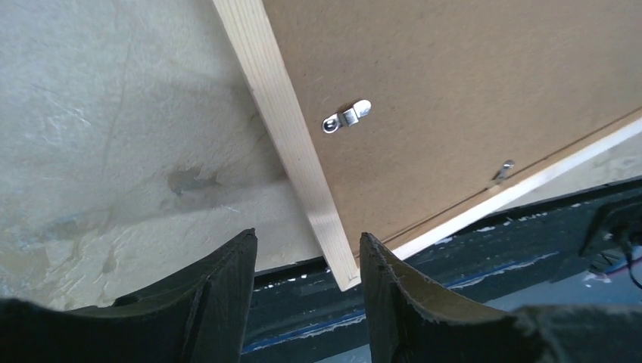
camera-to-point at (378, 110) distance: 15.0 centimeters
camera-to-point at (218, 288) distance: 8.8 centimeters
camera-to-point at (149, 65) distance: 11.7 centimeters
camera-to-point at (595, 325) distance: 3.2 centimeters
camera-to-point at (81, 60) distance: 10.9 centimeters
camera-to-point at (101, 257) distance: 15.2 centimeters
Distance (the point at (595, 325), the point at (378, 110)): 12.8 centimeters
